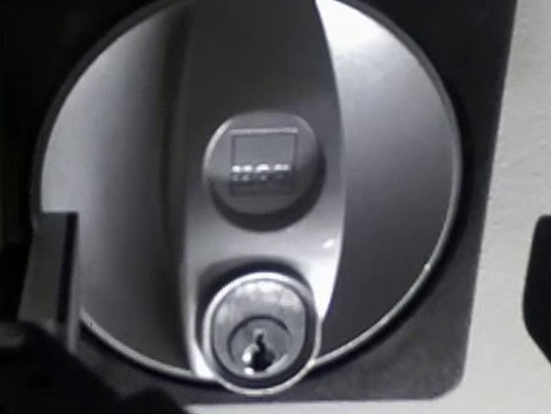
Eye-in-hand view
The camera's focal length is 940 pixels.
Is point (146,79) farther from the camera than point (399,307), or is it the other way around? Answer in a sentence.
Given point (146,79) and point (399,307), the farther one from the lens is point (399,307).

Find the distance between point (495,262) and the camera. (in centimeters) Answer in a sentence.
Point (495,262) is at a depth of 18.3 centimetres.

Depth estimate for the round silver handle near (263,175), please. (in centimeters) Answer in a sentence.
The picture puts the round silver handle near (263,175) at a depth of 15.2 centimetres.

